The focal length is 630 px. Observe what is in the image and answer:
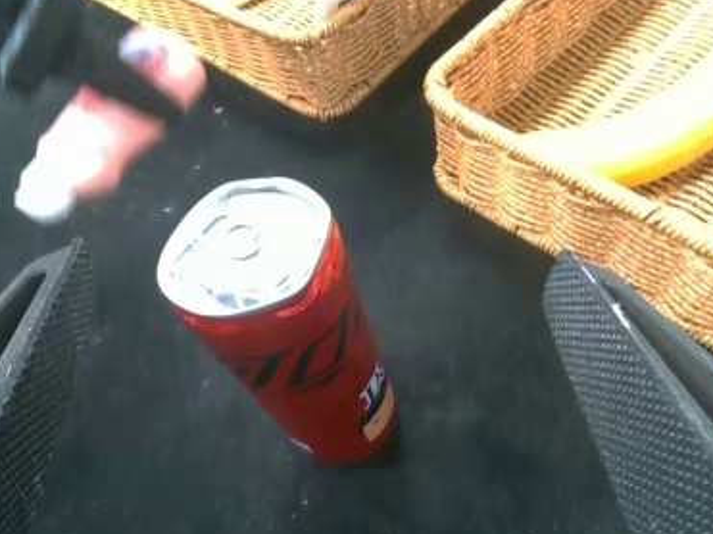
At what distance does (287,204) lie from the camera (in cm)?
19.9

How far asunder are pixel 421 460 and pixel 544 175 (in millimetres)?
141

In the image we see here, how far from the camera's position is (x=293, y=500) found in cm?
28.9

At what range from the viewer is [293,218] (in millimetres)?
196

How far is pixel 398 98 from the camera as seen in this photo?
1.397 feet

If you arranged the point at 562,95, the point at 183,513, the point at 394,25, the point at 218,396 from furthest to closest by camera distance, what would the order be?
the point at 394,25 → the point at 562,95 → the point at 218,396 → the point at 183,513

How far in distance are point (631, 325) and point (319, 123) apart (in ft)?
1.148

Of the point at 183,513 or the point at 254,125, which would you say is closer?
the point at 183,513

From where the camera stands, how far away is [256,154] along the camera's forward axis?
1.388 ft

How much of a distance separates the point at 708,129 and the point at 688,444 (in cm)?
28.8

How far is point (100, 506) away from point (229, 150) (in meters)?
0.244

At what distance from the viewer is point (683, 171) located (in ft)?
1.134

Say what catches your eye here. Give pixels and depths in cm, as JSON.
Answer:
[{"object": "ribbed red can", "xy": [287, 321], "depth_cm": 18.9}]

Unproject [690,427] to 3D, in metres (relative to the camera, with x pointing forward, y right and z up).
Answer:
(0.083, 0.042, -0.020)

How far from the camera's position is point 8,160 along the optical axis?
474 mm

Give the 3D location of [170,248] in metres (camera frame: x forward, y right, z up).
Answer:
(0.196, -0.060, 0.006)

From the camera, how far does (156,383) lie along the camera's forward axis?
33.7cm

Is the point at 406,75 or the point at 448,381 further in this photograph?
the point at 406,75
